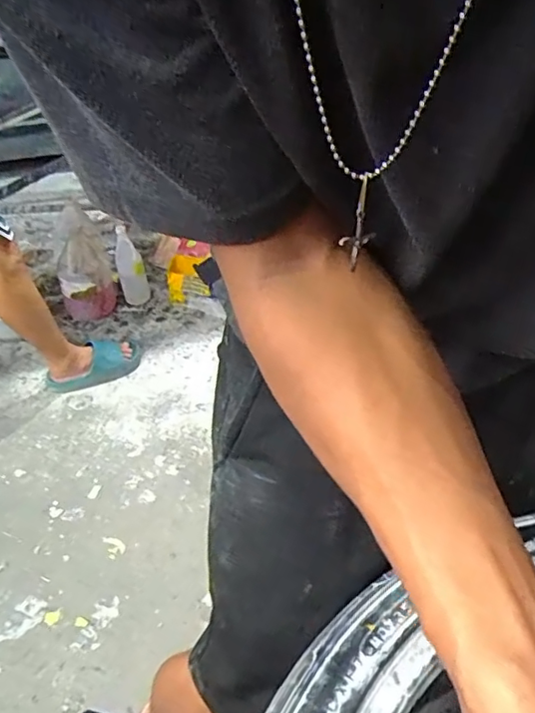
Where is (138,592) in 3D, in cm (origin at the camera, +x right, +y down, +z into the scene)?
(-26.1, 47.7, 114.7)

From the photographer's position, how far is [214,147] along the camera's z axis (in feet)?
0.75

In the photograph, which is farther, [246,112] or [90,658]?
[90,658]

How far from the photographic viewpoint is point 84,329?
1.80 metres

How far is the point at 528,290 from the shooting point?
12.97 inches

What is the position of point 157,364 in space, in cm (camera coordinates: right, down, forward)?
(-32.3, 2.5, 166.0)

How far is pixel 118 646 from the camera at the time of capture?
106.9 centimetres

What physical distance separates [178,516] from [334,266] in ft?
3.59

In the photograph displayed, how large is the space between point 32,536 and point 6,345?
691mm

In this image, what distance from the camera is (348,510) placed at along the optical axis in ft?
1.56

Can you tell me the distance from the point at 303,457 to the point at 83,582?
904 millimetres

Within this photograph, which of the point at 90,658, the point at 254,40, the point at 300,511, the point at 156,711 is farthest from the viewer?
the point at 90,658

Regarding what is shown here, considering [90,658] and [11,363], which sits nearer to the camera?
[90,658]

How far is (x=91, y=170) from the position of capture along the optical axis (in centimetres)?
28.7

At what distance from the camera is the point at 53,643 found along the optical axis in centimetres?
107.7

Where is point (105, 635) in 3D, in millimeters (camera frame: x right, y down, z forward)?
(-310, 533, 1085)

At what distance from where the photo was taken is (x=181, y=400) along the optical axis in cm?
155.6

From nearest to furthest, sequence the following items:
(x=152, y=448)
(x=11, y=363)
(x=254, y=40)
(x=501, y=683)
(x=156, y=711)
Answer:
(x=254, y=40), (x=501, y=683), (x=156, y=711), (x=152, y=448), (x=11, y=363)

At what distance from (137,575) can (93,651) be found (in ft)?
0.53

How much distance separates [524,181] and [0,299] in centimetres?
130.5

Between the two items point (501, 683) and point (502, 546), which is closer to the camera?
point (501, 683)

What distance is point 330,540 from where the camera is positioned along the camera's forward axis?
0.48 meters

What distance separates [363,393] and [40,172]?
62.21 inches
